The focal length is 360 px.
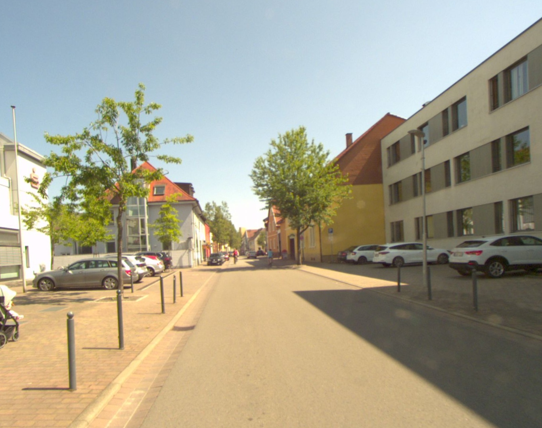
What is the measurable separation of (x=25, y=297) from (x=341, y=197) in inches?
1043

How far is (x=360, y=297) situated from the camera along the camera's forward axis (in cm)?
1166

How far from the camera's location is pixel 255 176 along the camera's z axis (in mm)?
31870

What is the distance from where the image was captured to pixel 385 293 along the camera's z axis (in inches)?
486

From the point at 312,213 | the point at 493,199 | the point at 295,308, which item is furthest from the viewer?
the point at 312,213

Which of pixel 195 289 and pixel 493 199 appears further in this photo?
pixel 493 199

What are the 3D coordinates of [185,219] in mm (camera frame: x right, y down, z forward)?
(-9641, 638, 39167)

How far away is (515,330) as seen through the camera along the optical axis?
22.2 ft

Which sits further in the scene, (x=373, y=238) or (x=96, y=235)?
(x=373, y=238)

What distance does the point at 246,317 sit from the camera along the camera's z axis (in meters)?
8.93

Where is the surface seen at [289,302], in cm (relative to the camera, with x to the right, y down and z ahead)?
(51, 271, 1076)

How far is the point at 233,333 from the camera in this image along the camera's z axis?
23.8 feet

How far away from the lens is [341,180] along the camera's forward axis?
1112 inches

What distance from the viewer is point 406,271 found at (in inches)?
790

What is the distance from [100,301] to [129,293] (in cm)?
271

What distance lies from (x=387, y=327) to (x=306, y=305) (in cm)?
320

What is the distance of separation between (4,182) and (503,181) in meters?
30.1

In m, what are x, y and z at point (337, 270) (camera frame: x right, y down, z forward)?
(4.16, 3.73, 23.60)

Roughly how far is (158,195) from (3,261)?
1940 cm

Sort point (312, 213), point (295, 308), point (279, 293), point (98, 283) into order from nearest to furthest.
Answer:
1. point (295, 308)
2. point (279, 293)
3. point (98, 283)
4. point (312, 213)

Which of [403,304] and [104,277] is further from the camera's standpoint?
[104,277]

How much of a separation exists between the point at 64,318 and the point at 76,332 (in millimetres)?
2171

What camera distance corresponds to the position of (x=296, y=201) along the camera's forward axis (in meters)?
27.5
